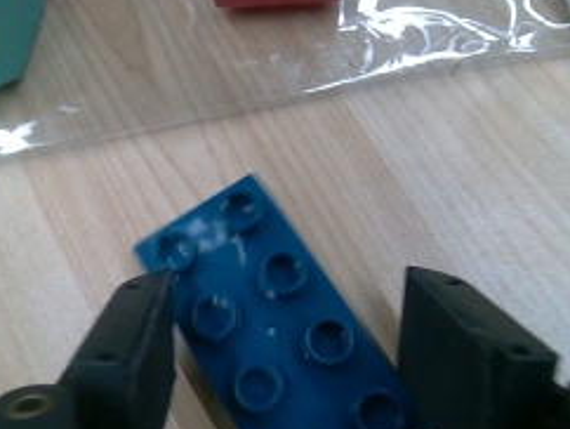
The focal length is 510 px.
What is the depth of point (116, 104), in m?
0.130
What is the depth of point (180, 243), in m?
0.113
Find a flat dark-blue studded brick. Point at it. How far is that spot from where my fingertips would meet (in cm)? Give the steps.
Where the fingertips would meet: at (284, 301), depth ≈ 11.2 cm
Flat dark-blue studded brick: at (276, 354), depth ≈ 10.5 cm
Ahead = object depth - fingertip depth = 10.5 - 11.2 = -0.7 cm
Right of the fingertips ≈ -0.2 cm
Down from the fingertips ≈ 1.1 cm
Total distance = √(ahead² + right² + down²) = √((-0.7)² + (-0.2)² + 1.1²) = 1.3 cm
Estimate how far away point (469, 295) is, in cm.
8.0
